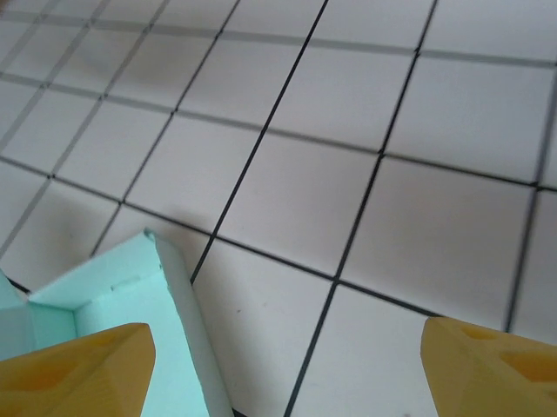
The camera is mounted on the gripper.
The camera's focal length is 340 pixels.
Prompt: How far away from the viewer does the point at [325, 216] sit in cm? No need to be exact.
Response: 25

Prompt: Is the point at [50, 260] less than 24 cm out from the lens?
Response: No.

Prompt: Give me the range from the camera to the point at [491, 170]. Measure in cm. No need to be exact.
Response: 23

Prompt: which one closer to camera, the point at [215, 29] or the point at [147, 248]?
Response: point at [147, 248]

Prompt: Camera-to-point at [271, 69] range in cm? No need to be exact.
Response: 32

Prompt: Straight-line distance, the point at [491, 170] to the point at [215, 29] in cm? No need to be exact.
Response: 30

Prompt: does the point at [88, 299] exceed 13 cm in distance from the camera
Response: Yes.

